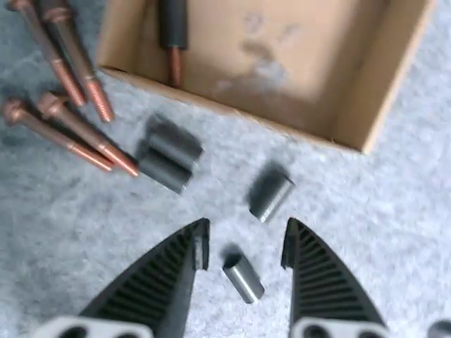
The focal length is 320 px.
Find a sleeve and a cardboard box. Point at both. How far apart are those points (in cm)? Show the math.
Sleeve: at (243, 278), depth ≈ 22.7 cm
Cardboard box: at (384, 105), depth ≈ 16.7 cm
Gap across the image ≈ 13.2 cm
Depth gap = 22.7 - 16.7 = 6.0 cm
Total distance = √(gap across the image² + depth gap²) = √(13.2² + 6.0²) = 14.5 cm
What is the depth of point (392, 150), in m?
0.23
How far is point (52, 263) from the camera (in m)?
0.23
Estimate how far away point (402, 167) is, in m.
0.23
